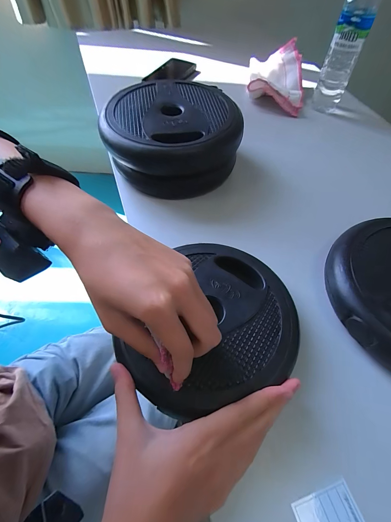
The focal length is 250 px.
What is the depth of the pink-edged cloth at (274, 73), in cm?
56.2
